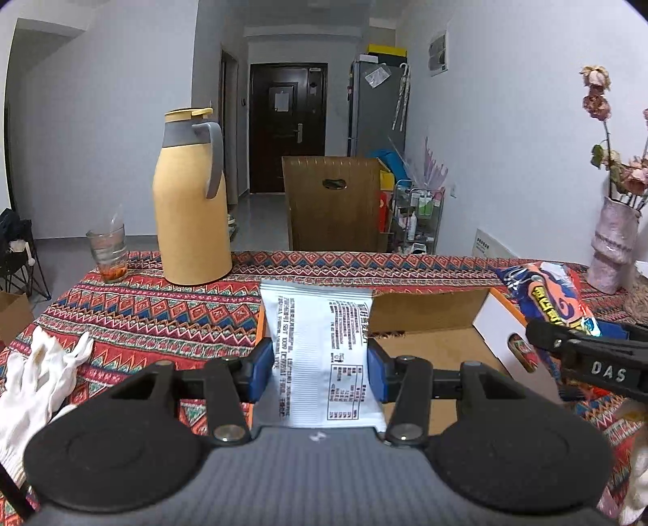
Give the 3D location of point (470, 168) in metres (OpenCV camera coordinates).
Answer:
(0.890, -0.598, 1.558)

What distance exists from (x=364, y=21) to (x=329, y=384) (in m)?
4.38

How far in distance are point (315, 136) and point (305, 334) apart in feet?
15.75

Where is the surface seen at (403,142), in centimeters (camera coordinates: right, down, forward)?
(85.9, -129.8, 280.6)

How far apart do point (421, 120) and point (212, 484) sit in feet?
9.14

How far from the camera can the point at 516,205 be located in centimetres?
114.3

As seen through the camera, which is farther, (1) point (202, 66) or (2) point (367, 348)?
(1) point (202, 66)

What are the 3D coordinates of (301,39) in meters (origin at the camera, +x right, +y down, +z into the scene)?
(-0.280, -3.530, 3.628)

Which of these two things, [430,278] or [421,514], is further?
[430,278]

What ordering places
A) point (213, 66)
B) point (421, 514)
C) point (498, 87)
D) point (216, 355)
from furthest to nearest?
1. point (213, 66)
2. point (498, 87)
3. point (216, 355)
4. point (421, 514)

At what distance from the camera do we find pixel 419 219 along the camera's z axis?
204.3cm

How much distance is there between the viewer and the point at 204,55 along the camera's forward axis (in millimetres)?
2200

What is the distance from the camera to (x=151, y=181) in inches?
96.14

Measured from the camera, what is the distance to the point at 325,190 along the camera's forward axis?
1120 millimetres

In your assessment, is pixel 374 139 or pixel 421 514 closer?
pixel 421 514

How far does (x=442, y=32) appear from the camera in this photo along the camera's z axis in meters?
1.59

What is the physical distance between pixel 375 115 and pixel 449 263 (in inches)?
100.72

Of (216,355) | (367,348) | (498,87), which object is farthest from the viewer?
(498,87)

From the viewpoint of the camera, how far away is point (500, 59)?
3.446ft

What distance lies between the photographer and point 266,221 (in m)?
3.44

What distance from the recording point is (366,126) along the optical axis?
272.6 cm

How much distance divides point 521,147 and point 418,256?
954 millimetres

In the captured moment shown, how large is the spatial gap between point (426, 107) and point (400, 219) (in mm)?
1062
